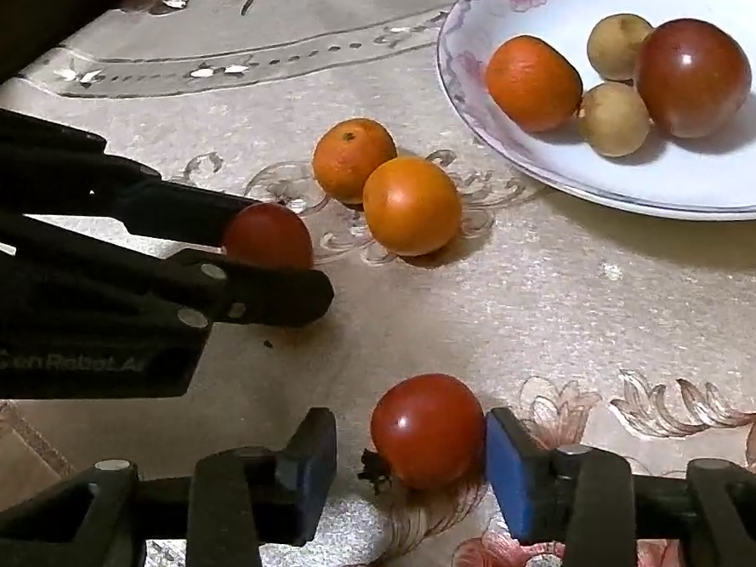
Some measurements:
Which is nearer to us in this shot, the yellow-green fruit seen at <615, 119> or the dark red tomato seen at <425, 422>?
the dark red tomato
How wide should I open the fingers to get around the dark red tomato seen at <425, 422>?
1.0 in
